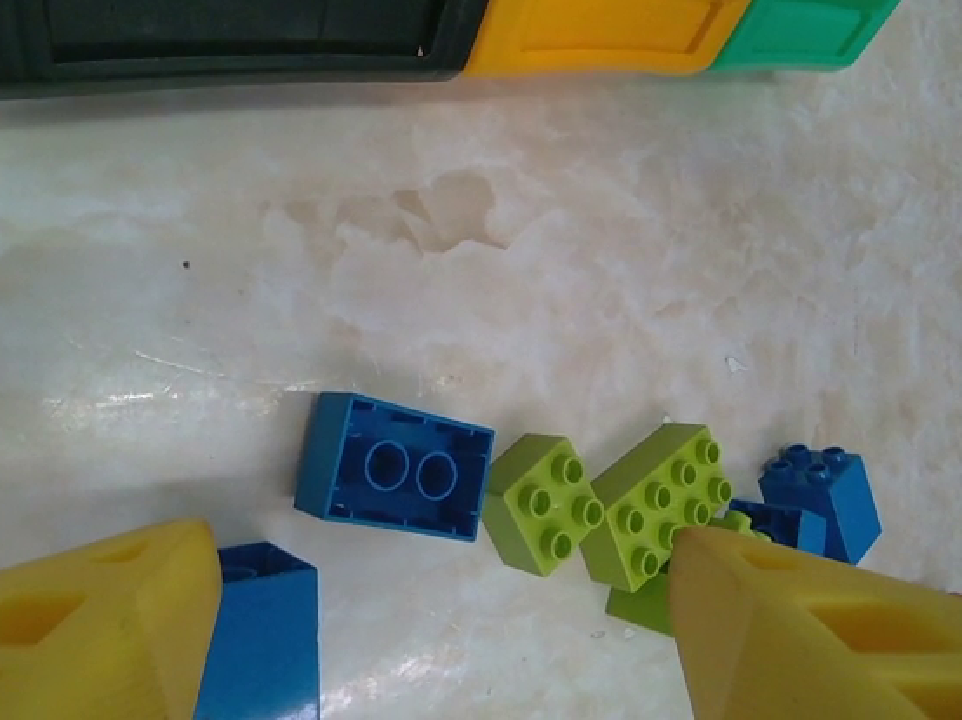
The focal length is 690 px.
Only counting the approach direction, the tall blue brick at column 263, row 658 is forward of the fingertip plane by 29 millimeters.
To aim the arm at the tall blue brick at column 263, row 658, jog it 39 millimeters to the left and 60 millimeters down.
Looking down the gripper's axis, the fingertips are behind the lime brick at column 541, row 506 by 91 millimeters.
To bring the tool in line with the lime brick at column 541, row 506, nudge it right.
